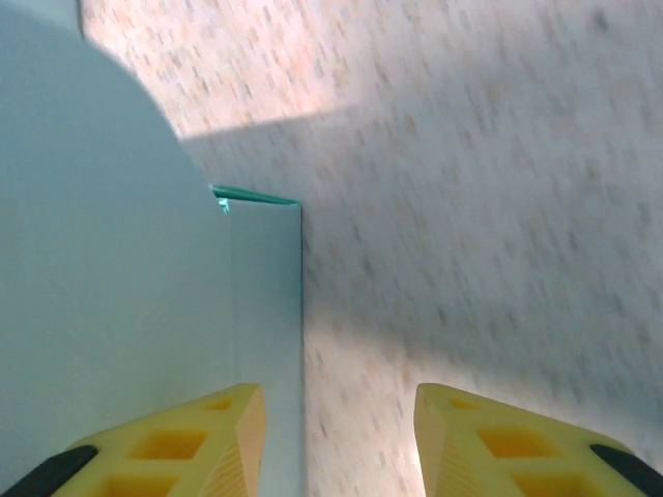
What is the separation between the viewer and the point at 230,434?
0.068m

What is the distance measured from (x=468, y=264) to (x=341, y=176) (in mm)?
49

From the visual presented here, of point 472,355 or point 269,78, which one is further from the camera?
point 269,78

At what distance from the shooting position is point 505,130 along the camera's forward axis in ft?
0.353

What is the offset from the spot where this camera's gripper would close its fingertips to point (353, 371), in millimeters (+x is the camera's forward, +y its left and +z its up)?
(40, -5, -4)

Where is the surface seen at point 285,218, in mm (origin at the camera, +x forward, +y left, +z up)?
(130, 15, 11)

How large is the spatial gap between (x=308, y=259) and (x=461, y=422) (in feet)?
0.267

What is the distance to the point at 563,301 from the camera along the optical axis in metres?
0.103

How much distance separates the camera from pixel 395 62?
0.122 meters

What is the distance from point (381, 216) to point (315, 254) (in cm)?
2.7

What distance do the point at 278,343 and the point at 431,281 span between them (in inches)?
2.00

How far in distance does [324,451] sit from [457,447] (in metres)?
0.089

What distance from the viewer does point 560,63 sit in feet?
0.330

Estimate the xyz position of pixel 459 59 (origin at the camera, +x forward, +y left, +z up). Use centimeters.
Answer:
(11.3, -3.5, 5.4)

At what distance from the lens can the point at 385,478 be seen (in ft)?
0.425

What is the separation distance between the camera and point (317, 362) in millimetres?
140

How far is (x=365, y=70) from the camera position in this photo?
12.7 cm

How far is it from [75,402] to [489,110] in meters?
0.115

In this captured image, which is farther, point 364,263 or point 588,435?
point 364,263

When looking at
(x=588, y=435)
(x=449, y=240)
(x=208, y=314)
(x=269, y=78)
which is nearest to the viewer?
(x=588, y=435)

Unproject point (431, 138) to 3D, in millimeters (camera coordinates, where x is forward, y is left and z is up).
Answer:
(117, -29, 33)

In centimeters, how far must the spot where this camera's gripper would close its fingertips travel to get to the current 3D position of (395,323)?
3.9

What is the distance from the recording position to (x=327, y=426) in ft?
0.457

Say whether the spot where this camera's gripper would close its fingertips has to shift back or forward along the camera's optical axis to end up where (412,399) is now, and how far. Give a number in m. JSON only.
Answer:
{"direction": "forward", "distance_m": 0.031}

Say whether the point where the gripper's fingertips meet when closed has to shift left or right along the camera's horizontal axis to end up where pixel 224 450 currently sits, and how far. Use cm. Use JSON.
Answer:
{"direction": "left", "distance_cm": 1.9}

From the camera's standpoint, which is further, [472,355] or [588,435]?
[472,355]

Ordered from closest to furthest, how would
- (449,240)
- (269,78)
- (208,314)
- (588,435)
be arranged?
1. (588,435)
2. (208,314)
3. (449,240)
4. (269,78)
